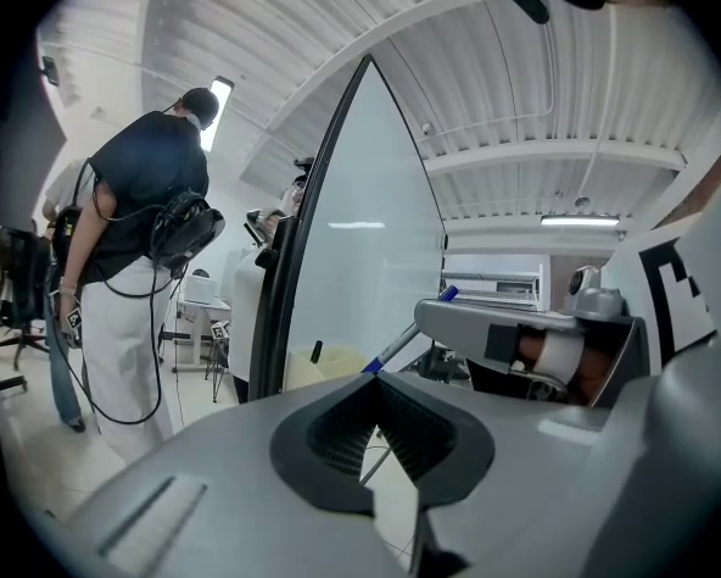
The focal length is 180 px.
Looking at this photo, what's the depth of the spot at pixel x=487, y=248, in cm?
296.9 centimeters
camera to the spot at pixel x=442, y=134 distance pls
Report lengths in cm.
148.9 centimeters
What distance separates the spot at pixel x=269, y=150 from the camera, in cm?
210.0 centimeters
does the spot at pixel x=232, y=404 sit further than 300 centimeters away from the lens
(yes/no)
no
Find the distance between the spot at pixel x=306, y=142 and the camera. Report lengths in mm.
1950 millimeters
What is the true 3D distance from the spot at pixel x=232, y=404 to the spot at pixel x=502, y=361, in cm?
191.2 centimeters
